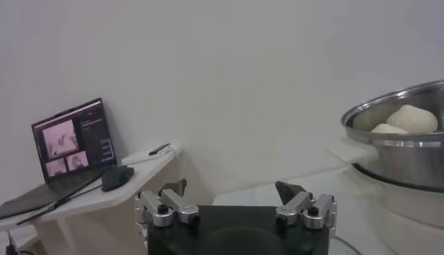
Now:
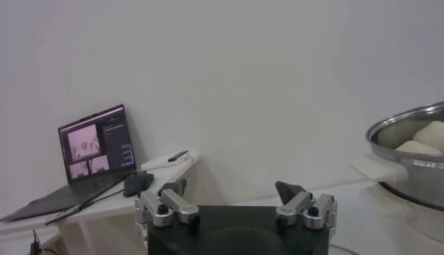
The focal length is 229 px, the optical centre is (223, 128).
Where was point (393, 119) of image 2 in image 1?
[367, 104]
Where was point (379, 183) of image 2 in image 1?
[352, 164]
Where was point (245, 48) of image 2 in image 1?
[224, 37]
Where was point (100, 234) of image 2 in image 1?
[82, 233]
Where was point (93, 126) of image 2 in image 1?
[69, 121]
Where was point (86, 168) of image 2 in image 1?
[64, 165]
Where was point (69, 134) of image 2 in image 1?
[44, 131]
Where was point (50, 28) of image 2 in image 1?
[17, 17]
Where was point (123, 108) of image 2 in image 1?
[101, 102]
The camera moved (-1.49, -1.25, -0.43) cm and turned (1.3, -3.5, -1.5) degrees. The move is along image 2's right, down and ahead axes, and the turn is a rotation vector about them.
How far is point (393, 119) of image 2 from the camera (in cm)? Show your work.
Match in image 1: (367, 104)
Lens distortion: small
Corrected for the turn = (367, 104) rotated by (-1.3, 3.5, 1.5) degrees = (388, 112)
Disparity in y = 112 − 119 = -7 px, too small to triangulate
Estimated depth ≈ 45.8 cm
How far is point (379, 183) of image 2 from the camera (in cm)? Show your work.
Match in image 1: (352, 164)
Lens distortion: small
Corrected for the turn = (352, 164) rotated by (-1.3, 3.5, 1.5) degrees = (371, 175)
Disparity in x = 371 − 379 = -8 px, too small to triangulate
Estimated depth ≈ 38.1 cm
